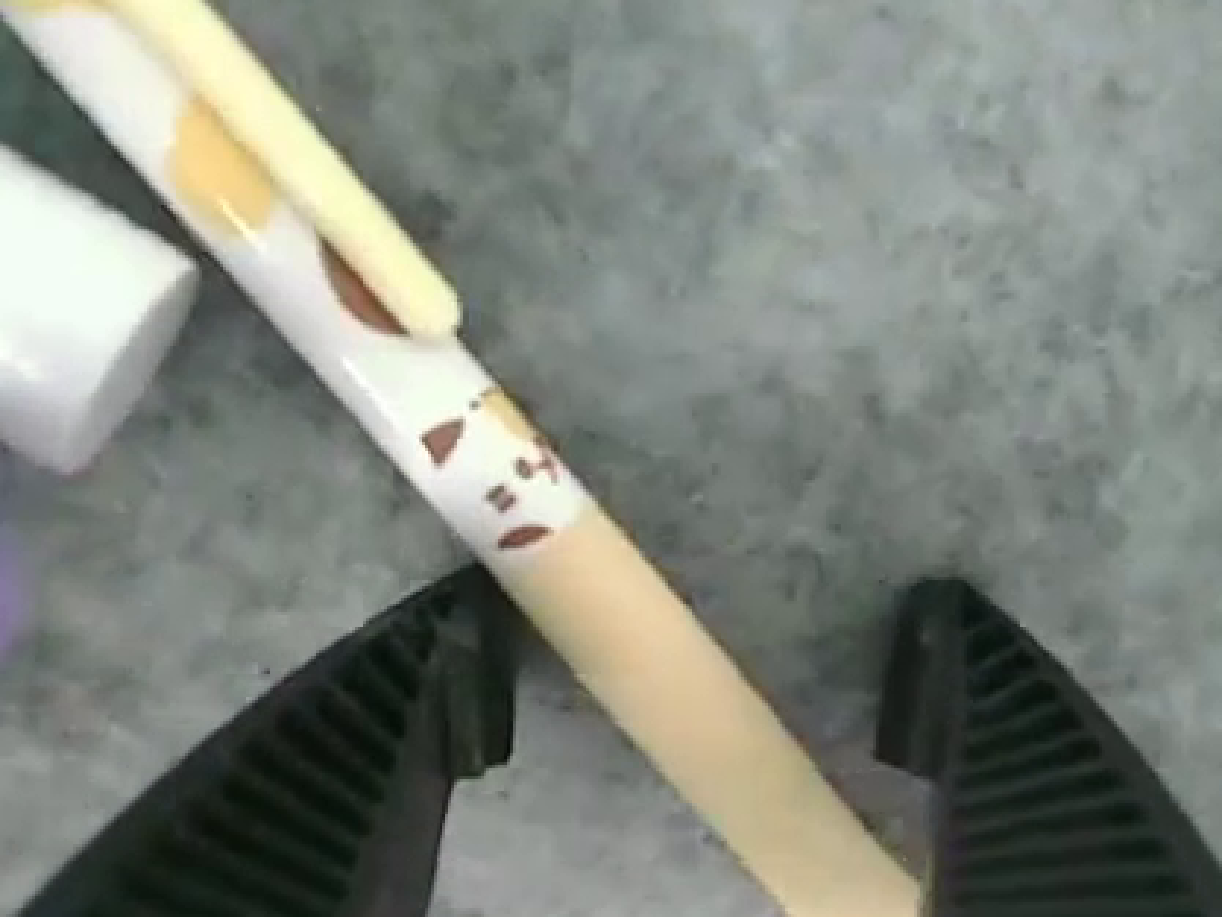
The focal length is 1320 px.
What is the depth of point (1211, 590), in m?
0.12
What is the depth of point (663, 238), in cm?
11.3
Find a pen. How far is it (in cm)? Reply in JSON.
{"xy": [106, 13], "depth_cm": 10.1}
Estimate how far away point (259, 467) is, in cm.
11.6
